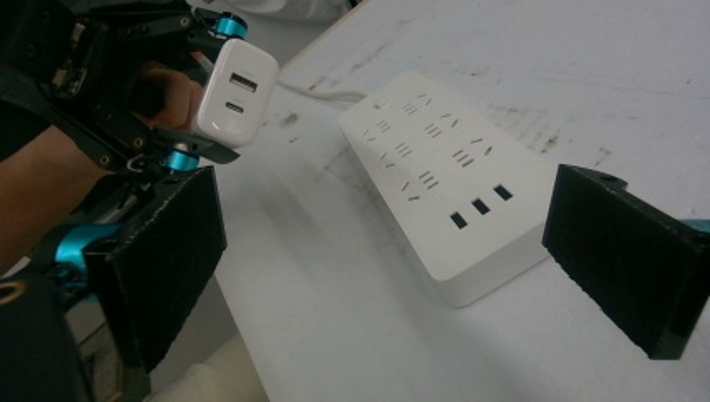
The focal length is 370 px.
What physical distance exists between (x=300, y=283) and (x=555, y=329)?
6.54 inches

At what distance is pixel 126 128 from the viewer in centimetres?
19.3

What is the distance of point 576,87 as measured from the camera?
0.26 metres

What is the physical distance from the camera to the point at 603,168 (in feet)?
0.69

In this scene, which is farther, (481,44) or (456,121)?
(481,44)

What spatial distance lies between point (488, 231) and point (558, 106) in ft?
0.45

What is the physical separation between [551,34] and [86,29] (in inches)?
13.76

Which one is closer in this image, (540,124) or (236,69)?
(236,69)

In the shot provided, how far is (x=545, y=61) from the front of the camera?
0.30 m

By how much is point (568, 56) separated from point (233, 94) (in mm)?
267

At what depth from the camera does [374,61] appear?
46.2 centimetres

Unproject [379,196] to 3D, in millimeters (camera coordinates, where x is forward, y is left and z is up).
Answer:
(289, -19, 3)

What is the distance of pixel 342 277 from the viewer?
25.3 cm

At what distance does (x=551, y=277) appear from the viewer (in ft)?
0.61

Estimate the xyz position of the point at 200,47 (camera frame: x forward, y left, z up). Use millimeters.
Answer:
(200, 85, 84)

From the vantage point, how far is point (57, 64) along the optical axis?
0.20 m

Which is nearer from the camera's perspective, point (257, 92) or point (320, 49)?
point (257, 92)

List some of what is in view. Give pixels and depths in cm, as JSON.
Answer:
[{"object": "charger", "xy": [235, 92], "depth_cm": 16.8}, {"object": "strip", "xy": [444, 176], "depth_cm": 22.6}]
